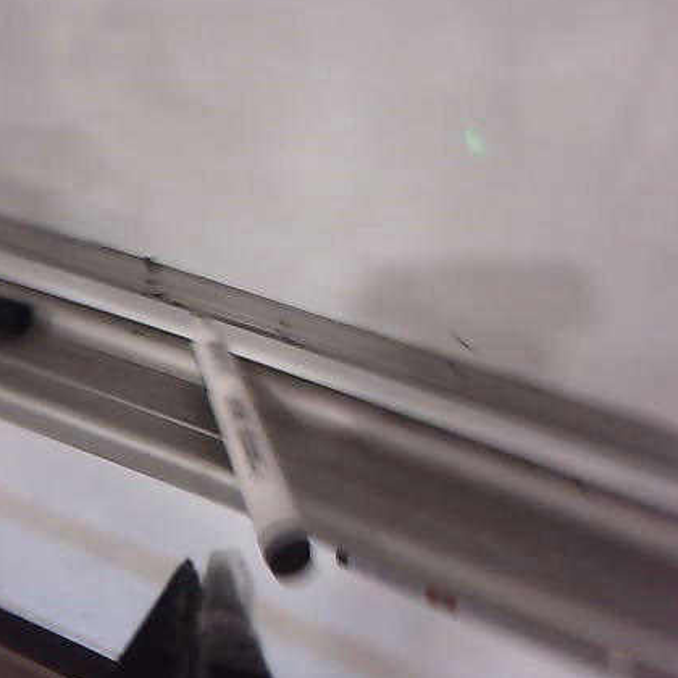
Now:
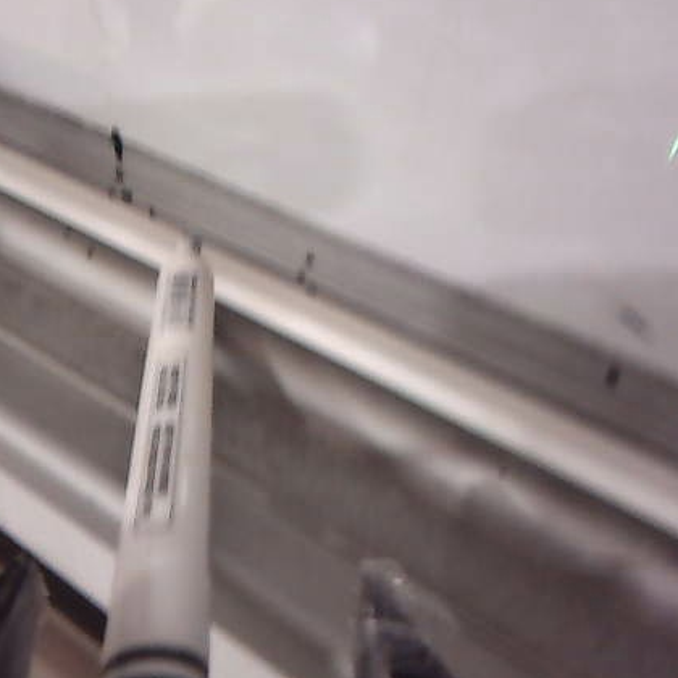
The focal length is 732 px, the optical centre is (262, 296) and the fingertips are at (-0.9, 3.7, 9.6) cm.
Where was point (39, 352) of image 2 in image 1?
[126, 400]
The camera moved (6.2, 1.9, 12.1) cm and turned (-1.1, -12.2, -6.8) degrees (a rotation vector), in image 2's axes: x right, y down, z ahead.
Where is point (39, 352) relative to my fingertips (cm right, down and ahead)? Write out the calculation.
In image 1: (126, 400)
Lens distortion: small
With the camera's turn undone = (126, 400) rotated by (1.1, 12.2, 6.8) degrees = (273, 377)
Disparity in x = 273 - 39 = 234 px
Pixels from centre = 273 - 262 = 11 px
Depth = (focal length × move right - pixels from centre × move ahead) / disparity = (732 × 6.2 - 11 × 12.1) / 234 = (4538.4 - 133.1) / 234 = 4405.3 / 234 = 18.8 cm
Right of the camera = (x - centre x) × depth / focal length = (39 - 262) × 18.8 / 732 = -5.7 cm
Down from the camera = (y - centre y) × depth / focal length = (352 - 296) × 18.8 / 732 = 1.4 cm
Offset = (right, down, depth) - fingertips = (-5.7, 1.4, 18.8) - (-0.9, 3.7, 9.6) = (-4.8, -2.3, 9.2) cm
Between the fingers? no
